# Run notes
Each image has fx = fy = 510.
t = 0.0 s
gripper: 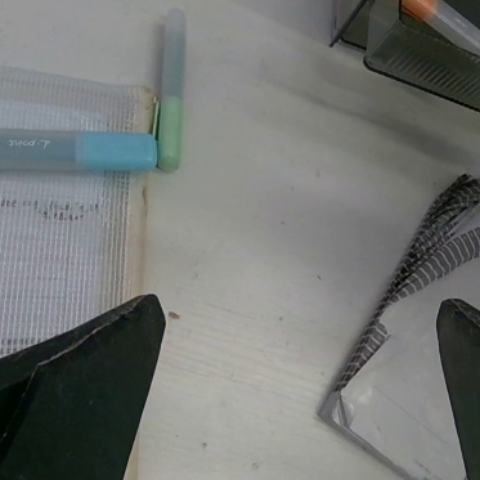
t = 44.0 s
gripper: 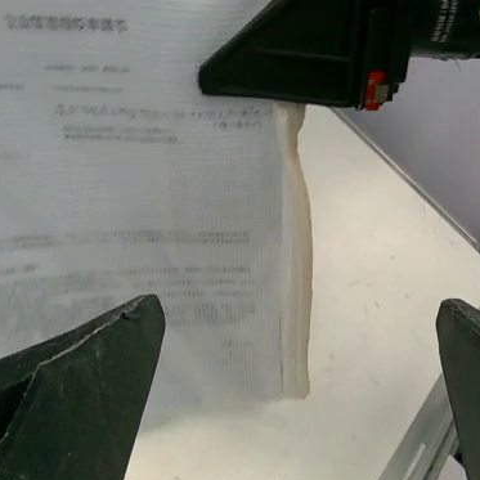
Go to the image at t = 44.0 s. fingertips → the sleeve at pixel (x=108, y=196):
17.4 cm.
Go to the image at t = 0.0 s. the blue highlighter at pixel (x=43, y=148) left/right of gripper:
Left.
